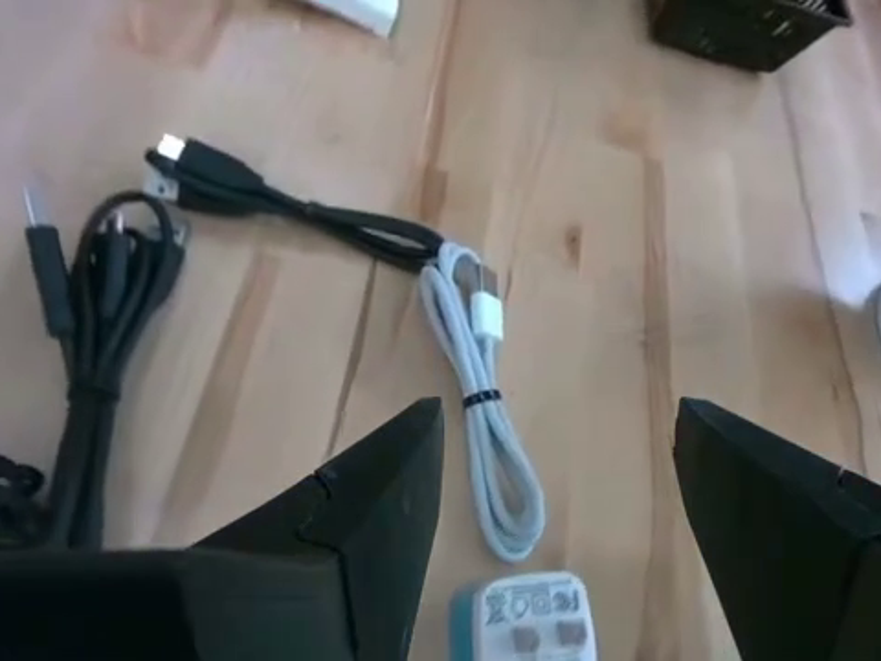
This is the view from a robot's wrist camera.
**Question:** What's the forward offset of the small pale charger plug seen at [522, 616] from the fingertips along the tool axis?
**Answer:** About 0.03 metres.

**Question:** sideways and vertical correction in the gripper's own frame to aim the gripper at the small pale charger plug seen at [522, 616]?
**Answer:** Left by 0.01 metres and down by 0.08 metres.

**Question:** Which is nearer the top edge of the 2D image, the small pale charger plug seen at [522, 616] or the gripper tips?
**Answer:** The gripper tips.

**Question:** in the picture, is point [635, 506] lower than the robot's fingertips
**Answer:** Yes.

